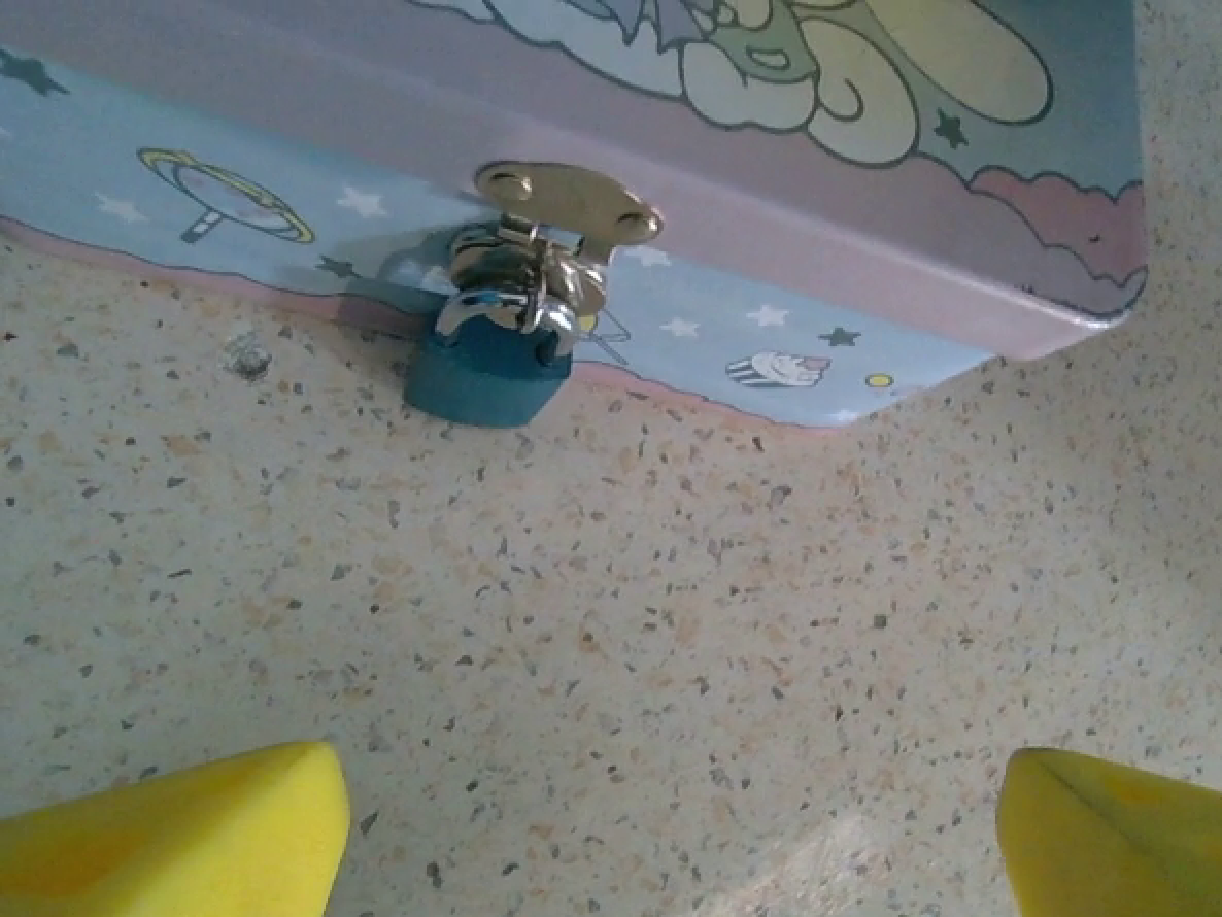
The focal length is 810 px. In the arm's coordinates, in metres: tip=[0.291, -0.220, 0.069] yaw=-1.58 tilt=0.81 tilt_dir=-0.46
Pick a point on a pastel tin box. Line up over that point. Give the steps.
Pastel tin box: at (866, 186)
Where the gripper would land: (539, 751)
Offset right in the picture: about 0.018 m
Offset up in the picture: about 0.072 m
Picture right, in the arm's axes = (cos(yaw), sin(yaw)) = (cos(-1.58), sin(-1.58)) = (-0.009, -1.000)
Picture up, in the arm's axes = (-sin(yaw), cos(yaw)) = (1.000, -0.009)
Move = offset right * picture right + offset up * picture up = 0.018 * (-0.009, -1.000) + 0.072 * (1.000, -0.009) = (0.072, -0.019) m
New position = tip + move = (0.291, -0.220) + (0.072, -0.019) = (0.363, -0.239) m
Length of the move = sqrt(0.072^2 + (-0.019)^2) = 0.074 m
Lined up to begin with (within 0.02 m)? 0.074 >= 0.02, so no
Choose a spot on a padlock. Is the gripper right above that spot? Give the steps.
Padlock: at (489, 371)
Where the gripper would land: (539, 751)
Offset right in the picture: about -0.018 m
Offset up in the picture: about 0.061 m
Picture right, in the arm's axes = (cos(yaw), sin(yaw)) = (cos(-1.58), sin(-1.58)) = (-0.009, -1.000)
Picture up, in the arm's axes = (-sin(yaw), cos(yaw)) = (1.000, -0.009)
Move = offset right * picture right + offset up * picture up = -0.018 * (-0.009, -1.000) + 0.061 * (1.000, -0.009) = (0.061, 0.017) m
New position = tip + move = (0.291, -0.220) + (0.061, 0.017) = (0.352, -0.203) m
Length of the move = sqrt(0.061^2 + 0.017^2) = 0.063 m
Lined up (within 0.02 m)? 0.063 >= 0.02, so no
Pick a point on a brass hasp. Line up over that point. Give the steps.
Brass hasp: at (567, 207)
Where the gripper would land: (539, 751)
Offset right in the picture: about -0.017 m (measured in the arm's xy plane; from this camera angle, the point appears right of the landing spot)
Offset up in the picture: about 0.069 m
Picture right, in the arm's axes = (cos(yaw), sin(yaw)) = (cos(-1.58), sin(-1.58)) = (-0.009, -1.000)
Picture up, in the arm's axes = (-sin(yaw), cos(yaw)) = (1.000, -0.009)
Move = offset right * picture right + offset up * picture up = -0.017 * (-0.009, -1.000) + 0.069 * (1.000, -0.009) = (0.069, 0.016) m
New position = tip + move = (0.291, -0.220) + (0.069, 0.016) = (0.360, -0.204) m
Length of the move = sqrt(0.069^2 + 0.016^2) = 0.071 m
Lined up to begin with (within 0.02 m)? 0.071 >= 0.02, so no
